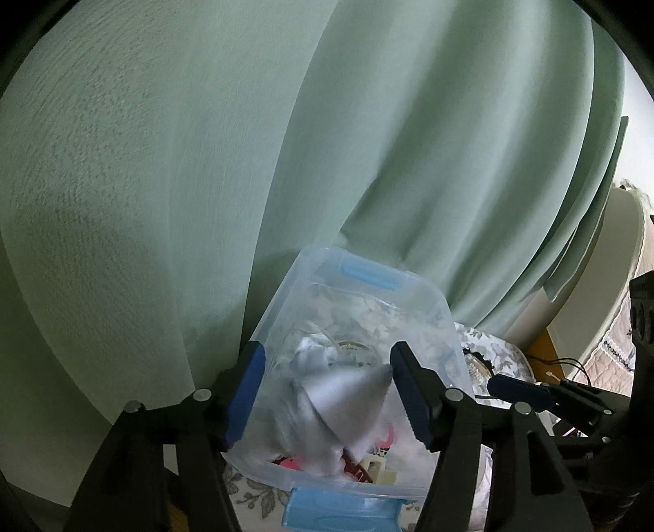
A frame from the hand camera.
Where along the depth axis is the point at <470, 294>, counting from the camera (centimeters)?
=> Roughly 50.8 centimeters.
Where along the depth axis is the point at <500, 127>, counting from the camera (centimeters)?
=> Roughly 30.0 centimeters.
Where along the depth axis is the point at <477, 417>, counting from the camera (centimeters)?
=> Roughly 5.9 centimeters.
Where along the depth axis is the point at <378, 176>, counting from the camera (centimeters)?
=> Roughly 38.3 centimeters.
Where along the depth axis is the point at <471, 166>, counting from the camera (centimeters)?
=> Roughly 34.8 centimeters.
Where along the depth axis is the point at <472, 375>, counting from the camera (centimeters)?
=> Roughly 42.3 centimeters.
